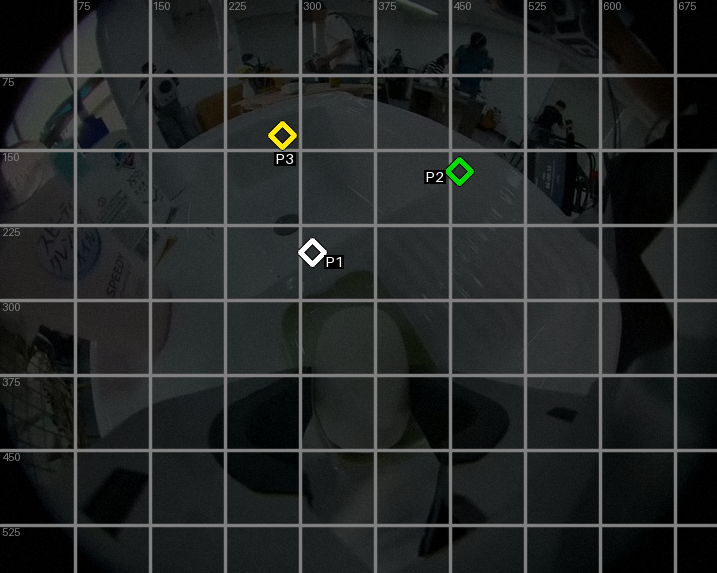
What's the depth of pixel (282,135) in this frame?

Approximately 297 millimeters.

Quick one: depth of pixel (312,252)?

It's roughly 278 millimeters from the lens.

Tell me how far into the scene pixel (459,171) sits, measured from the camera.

Pixel (459,171) sits about 178 millimeters away.

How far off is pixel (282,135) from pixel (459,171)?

392 millimeters

